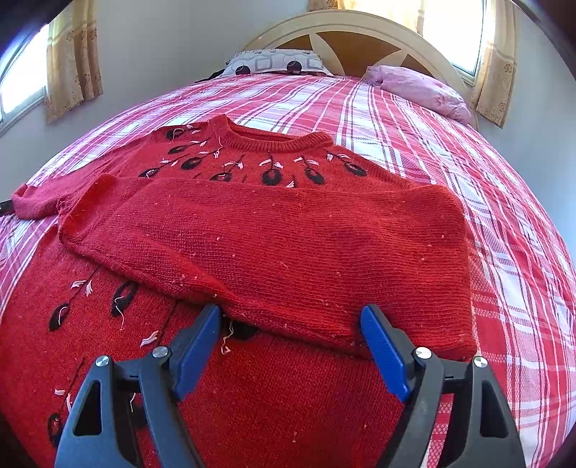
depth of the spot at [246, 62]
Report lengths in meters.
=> That's 0.854 meters.
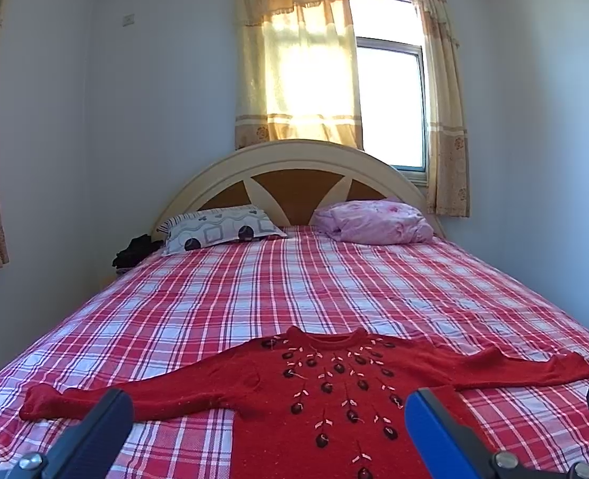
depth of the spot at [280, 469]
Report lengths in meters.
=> That's 0.324 meters.
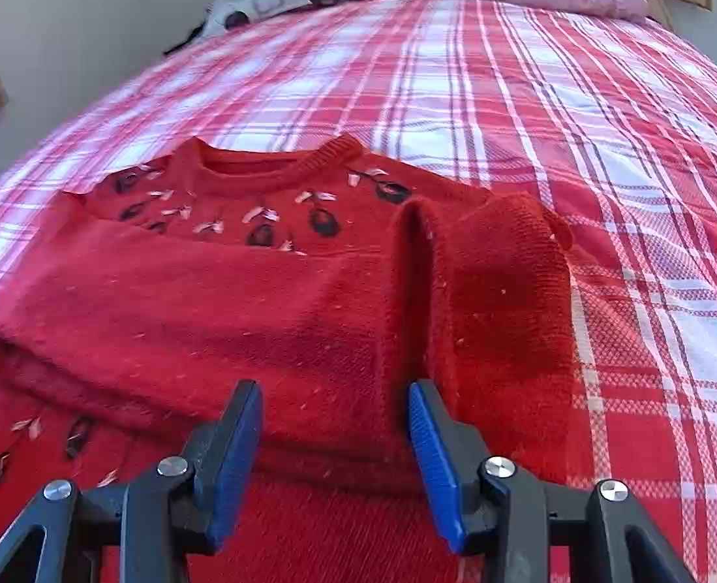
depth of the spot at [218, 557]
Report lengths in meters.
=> That's 0.115 meters.
